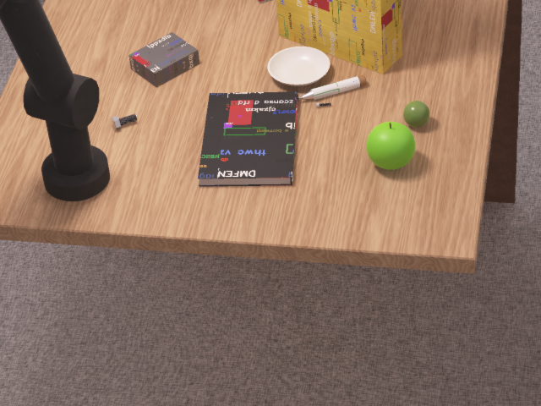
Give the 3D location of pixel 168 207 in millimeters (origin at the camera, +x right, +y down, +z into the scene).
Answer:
(-146, 7, 2433)

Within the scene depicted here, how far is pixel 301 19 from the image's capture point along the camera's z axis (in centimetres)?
266.9

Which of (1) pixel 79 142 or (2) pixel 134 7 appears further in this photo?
(2) pixel 134 7

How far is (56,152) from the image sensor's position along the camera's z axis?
7.962 ft

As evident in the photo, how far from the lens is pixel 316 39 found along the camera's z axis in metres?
2.674

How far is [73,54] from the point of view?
8.940 ft

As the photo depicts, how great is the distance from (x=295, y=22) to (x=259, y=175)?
0.342m

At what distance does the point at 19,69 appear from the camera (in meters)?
2.704

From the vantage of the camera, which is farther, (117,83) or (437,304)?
(437,304)

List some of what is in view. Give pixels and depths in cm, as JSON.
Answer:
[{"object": "box", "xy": [164, 59], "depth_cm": 265.0}, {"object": "ball", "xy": [416, 113], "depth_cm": 250.1}]

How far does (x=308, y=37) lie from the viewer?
2683 millimetres

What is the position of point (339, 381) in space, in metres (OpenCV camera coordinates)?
(0.126, 0.326, 3.121)

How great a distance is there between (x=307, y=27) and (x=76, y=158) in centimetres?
46.5

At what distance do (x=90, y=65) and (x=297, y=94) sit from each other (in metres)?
0.351

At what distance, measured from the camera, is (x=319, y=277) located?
10.919ft

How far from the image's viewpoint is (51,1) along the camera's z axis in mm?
2841

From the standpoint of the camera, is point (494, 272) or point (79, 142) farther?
point (494, 272)

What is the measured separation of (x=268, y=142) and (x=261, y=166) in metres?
0.054
